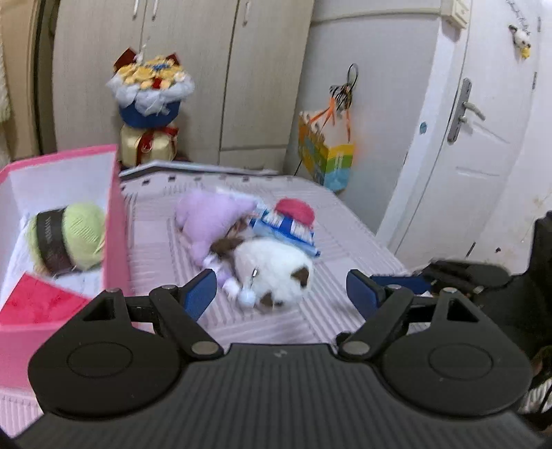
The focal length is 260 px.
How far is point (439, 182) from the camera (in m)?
0.763
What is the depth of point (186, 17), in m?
0.693
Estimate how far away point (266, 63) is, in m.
0.951
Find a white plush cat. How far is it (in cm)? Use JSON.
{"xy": [273, 269], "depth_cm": 24.8}
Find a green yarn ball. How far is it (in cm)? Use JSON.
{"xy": [69, 238], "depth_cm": 21.1}
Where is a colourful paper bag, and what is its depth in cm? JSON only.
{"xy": [328, 159], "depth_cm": 79.4}
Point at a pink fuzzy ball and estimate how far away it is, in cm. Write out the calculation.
Pixel: (297, 211)
Edges: (278, 201), (314, 218)
Size in the image = √((314 - 278)² + (218 - 201)²) = 40 px
Physical size ≈ 6.5 cm
Distance = focal length × physical size / size in the image = 260 × 6.5 / 40 = 42.2 cm
